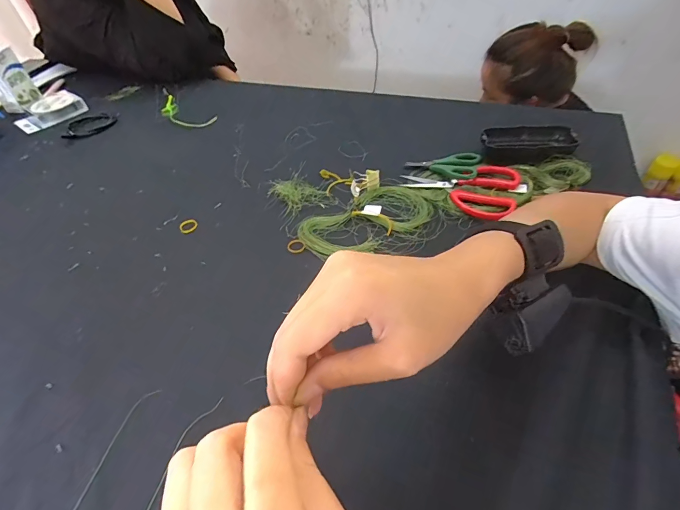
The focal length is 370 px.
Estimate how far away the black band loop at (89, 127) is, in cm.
64.7
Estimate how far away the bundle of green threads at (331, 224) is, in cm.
42.9
